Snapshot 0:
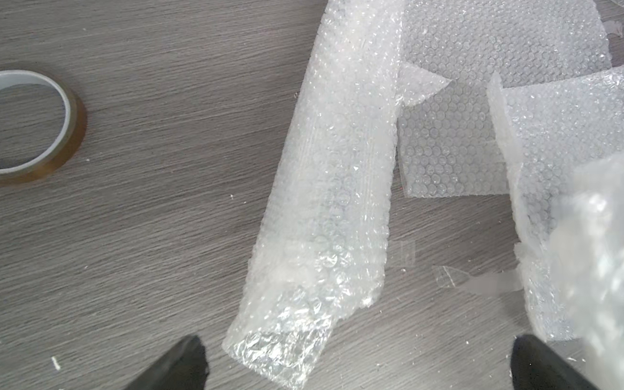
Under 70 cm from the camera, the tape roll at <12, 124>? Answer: Yes.
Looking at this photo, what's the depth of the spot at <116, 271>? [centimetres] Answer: 27.6
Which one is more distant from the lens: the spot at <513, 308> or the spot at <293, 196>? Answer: spot at <513, 308>
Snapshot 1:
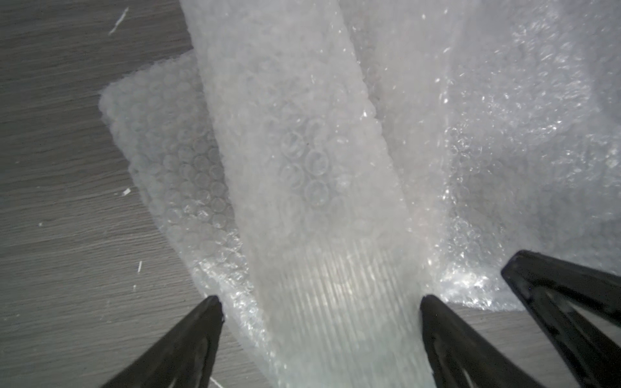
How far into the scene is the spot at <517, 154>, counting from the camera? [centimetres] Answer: 15.2
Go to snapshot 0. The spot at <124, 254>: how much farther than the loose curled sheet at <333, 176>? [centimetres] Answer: 6.4
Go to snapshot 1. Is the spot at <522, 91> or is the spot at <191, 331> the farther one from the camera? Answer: spot at <522, 91>
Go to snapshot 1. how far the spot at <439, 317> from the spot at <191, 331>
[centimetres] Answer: 9.0
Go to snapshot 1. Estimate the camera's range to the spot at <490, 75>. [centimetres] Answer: 14.2
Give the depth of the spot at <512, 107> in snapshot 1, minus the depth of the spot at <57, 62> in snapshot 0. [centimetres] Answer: -16.3
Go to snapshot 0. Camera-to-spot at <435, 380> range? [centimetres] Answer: 27.2
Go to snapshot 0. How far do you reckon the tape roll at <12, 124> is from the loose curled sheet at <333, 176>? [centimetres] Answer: 27.1
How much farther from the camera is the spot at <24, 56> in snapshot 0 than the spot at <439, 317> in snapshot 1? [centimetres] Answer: 22.7
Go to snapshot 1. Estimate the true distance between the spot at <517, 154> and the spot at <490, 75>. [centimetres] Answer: 5.5
